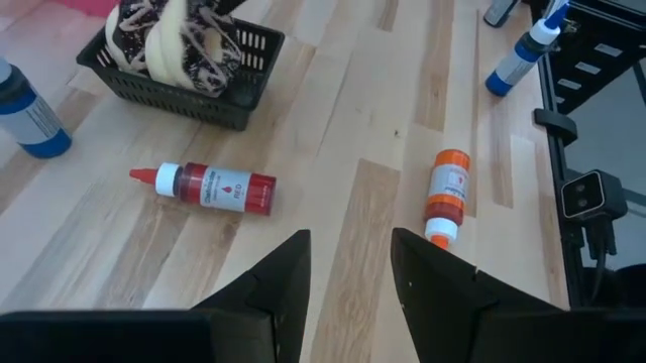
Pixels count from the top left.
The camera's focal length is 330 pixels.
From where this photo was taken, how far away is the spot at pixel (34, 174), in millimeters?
~275 millimeters
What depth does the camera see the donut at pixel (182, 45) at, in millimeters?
~283 millimeters
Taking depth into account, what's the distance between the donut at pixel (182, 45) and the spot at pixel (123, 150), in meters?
~0.111 meters
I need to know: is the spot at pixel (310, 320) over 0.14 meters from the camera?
Yes
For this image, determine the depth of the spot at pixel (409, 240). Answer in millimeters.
~94 millimeters
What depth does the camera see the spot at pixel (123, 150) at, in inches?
~11.9 inches
